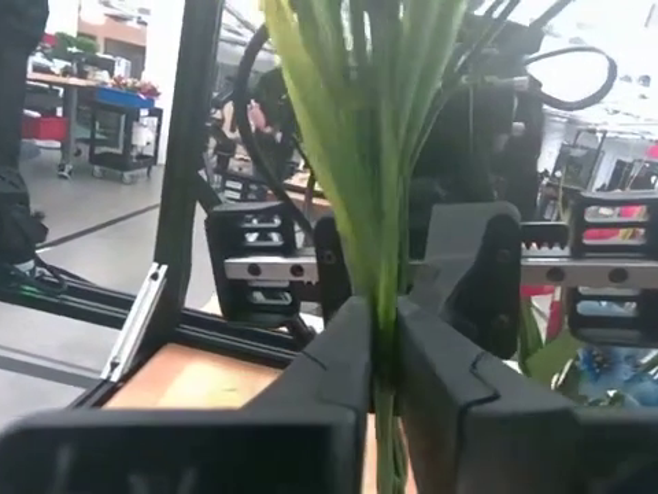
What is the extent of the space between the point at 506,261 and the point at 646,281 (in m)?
0.06

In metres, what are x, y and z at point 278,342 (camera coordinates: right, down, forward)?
(-0.069, 0.132, 0.621)

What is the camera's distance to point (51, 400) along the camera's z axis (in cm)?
156.3

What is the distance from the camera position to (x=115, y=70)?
163.95 inches

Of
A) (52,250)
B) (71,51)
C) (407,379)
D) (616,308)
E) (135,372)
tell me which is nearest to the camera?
(407,379)

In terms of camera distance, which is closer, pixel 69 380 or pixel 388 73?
pixel 388 73

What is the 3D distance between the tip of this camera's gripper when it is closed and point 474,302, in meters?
0.06

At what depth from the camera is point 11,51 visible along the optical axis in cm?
53.8

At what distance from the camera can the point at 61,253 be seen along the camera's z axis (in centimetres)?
268.2

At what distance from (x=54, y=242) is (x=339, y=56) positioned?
3217 millimetres

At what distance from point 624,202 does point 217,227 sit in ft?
0.53

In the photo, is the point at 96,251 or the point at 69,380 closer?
the point at 69,380

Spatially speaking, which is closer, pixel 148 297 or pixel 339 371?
pixel 339 371

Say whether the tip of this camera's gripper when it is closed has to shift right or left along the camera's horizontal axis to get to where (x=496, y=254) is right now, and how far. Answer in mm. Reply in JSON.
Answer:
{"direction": "right", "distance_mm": 44}

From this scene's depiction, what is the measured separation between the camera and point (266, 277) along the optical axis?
0.19m

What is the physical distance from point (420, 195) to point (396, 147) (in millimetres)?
70

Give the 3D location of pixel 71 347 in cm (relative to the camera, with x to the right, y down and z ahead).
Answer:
(-106.4, 41.7, 186.5)

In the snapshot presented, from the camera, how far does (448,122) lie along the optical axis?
0.579ft

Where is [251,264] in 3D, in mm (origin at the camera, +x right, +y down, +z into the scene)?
(-33, 7, 191)

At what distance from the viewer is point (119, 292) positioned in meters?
0.66

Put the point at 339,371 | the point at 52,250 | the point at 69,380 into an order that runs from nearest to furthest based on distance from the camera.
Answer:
1. the point at 339,371
2. the point at 69,380
3. the point at 52,250

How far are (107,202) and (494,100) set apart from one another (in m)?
4.09

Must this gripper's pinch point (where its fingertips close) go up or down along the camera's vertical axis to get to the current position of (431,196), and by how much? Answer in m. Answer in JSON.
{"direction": "up", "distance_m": 0.037}

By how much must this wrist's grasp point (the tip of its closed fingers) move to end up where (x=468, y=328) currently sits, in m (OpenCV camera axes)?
(0.035, 0.011, 0.044)

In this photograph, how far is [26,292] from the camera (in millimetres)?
619

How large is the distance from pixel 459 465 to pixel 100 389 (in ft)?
1.68

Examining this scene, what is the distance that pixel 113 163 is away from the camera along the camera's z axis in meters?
4.26
